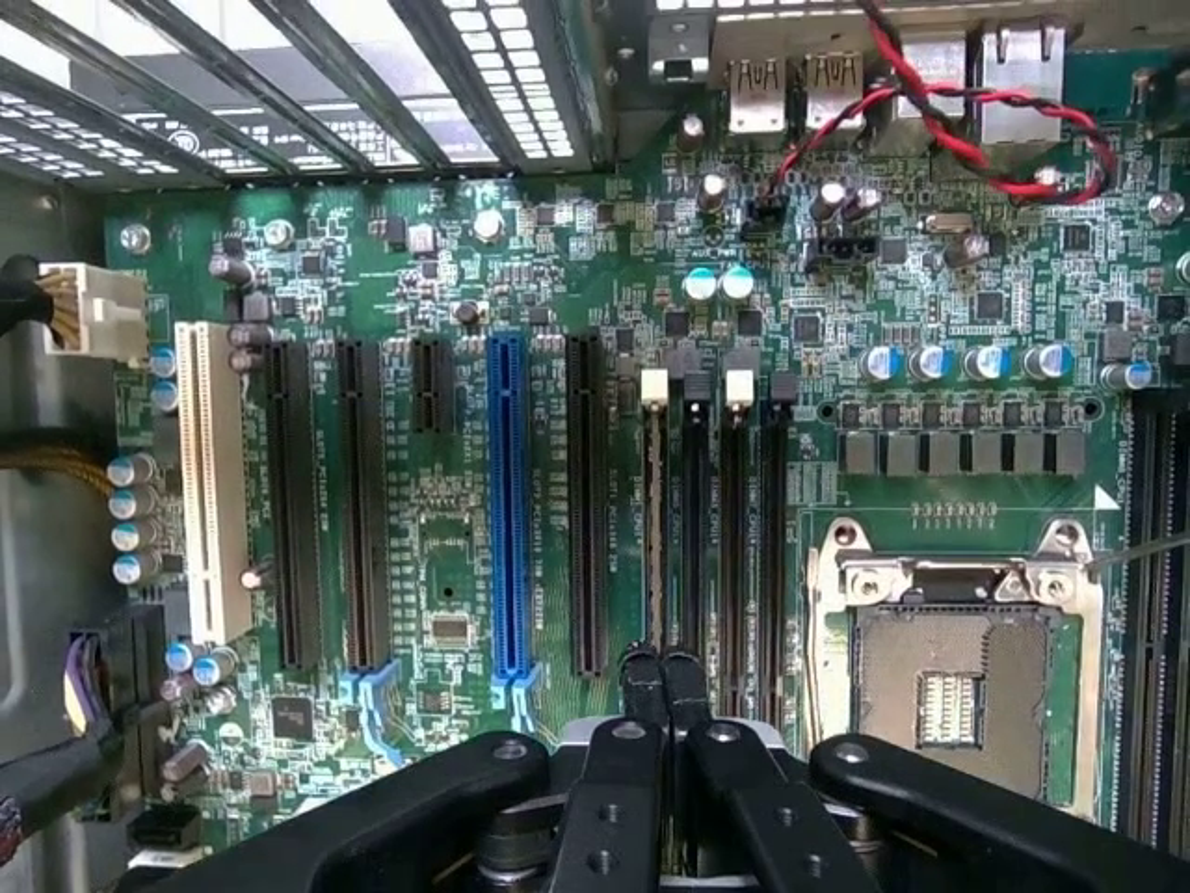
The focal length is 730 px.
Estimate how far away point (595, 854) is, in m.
0.075
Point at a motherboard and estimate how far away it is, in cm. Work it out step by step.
Position in the image: (480, 436)
Edges: (157, 465), (1133, 437)
Size in pixels = √((1133 − 157)² + (465 − 437)²) = 976 px
Actual size ≈ 26.3 cm
Depth = focal length × actual size / size in pixels = 730 × 26.3 / 976 = 19.7 cm
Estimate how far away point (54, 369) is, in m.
0.196
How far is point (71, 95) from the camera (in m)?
0.143
